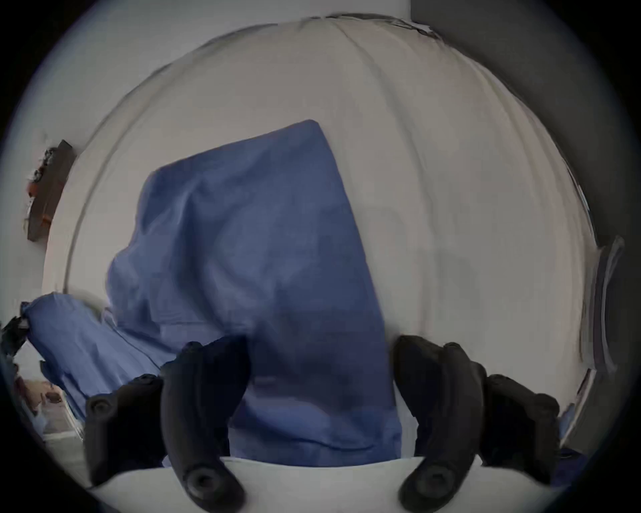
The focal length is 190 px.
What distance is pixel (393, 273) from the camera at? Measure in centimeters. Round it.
9 cm
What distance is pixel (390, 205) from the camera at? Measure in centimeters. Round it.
10 cm
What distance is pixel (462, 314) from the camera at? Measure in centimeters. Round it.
9 cm
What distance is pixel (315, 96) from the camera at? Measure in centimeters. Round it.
13 cm
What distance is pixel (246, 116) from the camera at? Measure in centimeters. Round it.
12 cm
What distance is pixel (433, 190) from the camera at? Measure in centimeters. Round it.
10 cm
